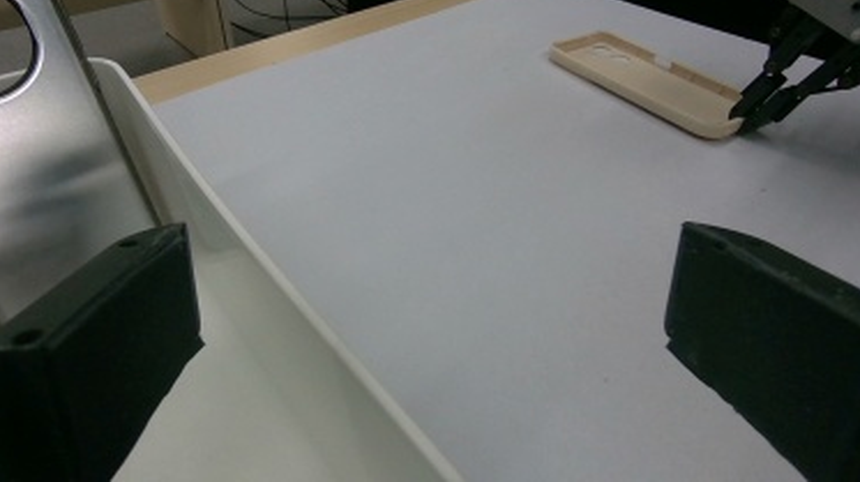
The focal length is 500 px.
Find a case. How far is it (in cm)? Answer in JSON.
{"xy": [642, 77], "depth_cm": 42.7}
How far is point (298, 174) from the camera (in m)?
0.329
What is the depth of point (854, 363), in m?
0.062
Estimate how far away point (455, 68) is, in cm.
44.4
